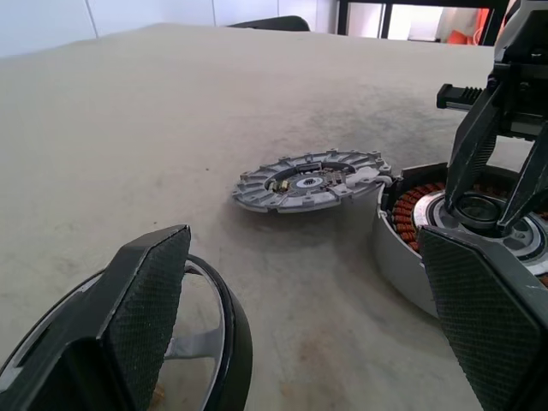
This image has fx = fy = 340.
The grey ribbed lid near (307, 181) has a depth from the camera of 19.5 cm.
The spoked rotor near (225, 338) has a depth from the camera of 10.4 cm.
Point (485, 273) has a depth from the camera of 6.9 cm.
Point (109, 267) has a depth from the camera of 7.0 cm.
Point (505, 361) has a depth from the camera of 6.4 cm.
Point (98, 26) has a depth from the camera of 66.0 cm.
